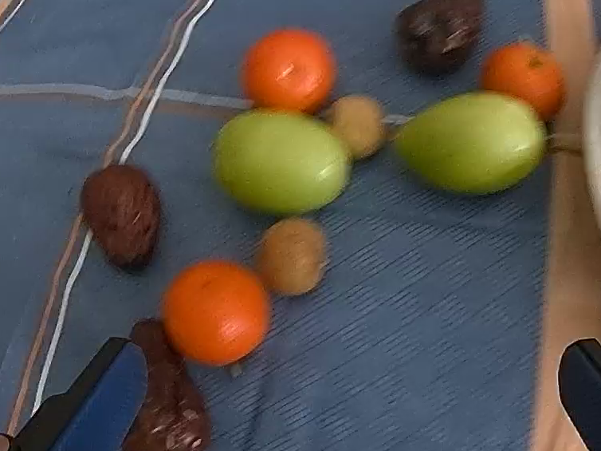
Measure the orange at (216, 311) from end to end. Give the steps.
Real span ≈ 3.4 cm
Opposite edges: (216, 260), (216, 365)
Span in pixels = 365 − 260 = 105 px
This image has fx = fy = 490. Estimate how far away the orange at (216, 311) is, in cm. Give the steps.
Distance = focal length × real span ÷ span in pixels = 490 × 3.4 ÷ 105 = 15.9 cm
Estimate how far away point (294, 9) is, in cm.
24.8
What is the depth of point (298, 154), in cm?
16.6
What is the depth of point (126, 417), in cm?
8.8
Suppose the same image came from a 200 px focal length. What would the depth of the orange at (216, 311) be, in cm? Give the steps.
Distance = focal length × real span ÷ span in pixels = 200 × 3.4 ÷ 105 = 6.5 cm
